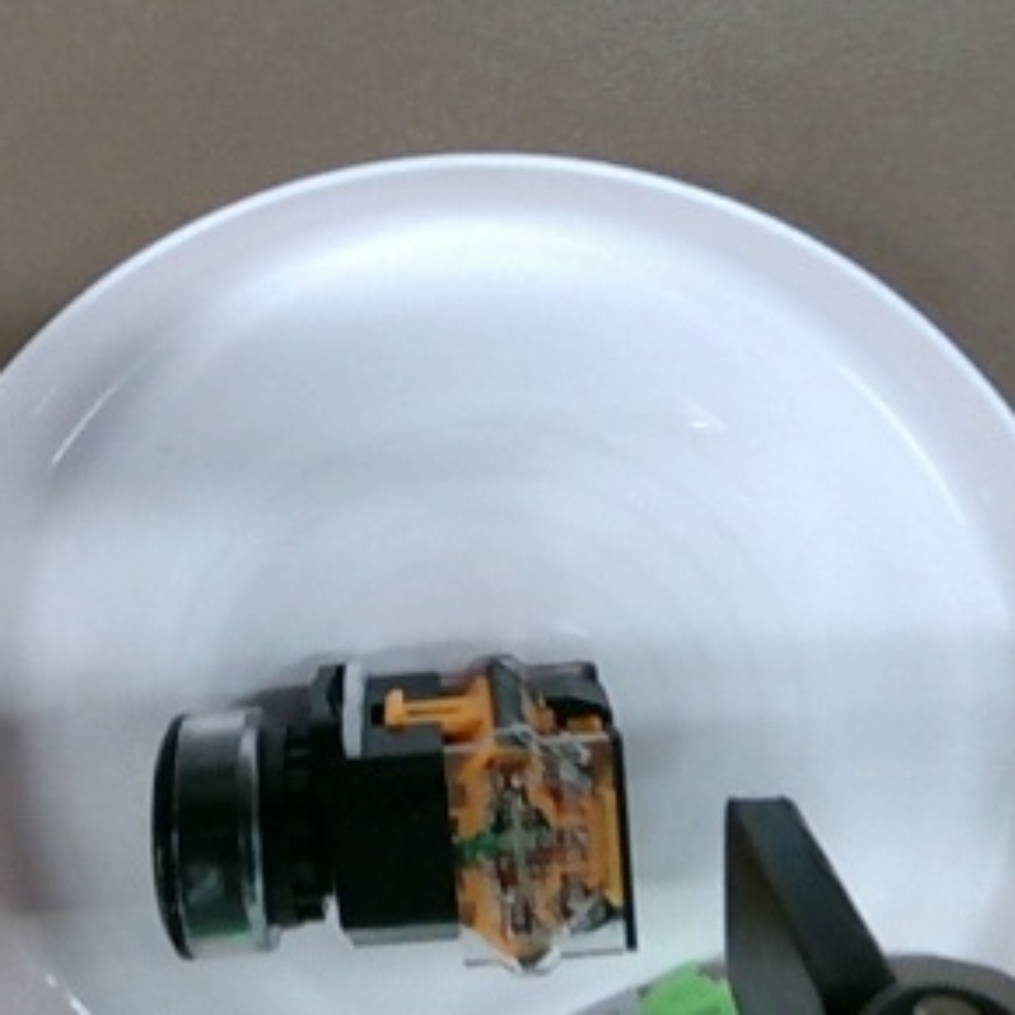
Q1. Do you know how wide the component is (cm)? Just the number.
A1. 4

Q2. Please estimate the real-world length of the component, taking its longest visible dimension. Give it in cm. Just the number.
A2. 7

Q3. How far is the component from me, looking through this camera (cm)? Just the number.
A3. 19

